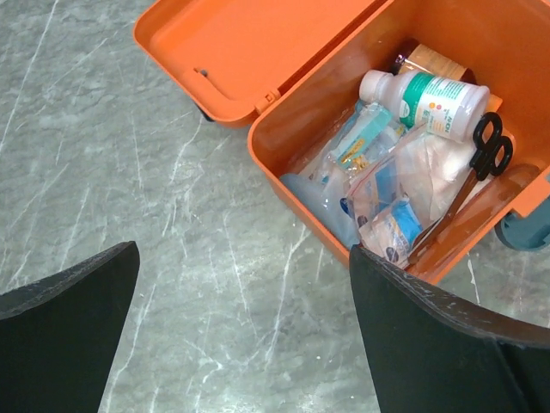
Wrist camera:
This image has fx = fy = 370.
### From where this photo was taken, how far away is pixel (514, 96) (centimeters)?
About 33.3 centimeters

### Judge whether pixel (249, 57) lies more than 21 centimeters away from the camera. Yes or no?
Yes

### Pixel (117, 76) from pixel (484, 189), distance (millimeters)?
About 400 millimeters

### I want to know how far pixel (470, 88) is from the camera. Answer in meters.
About 0.291 meters

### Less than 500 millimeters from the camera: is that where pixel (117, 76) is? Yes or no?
Yes

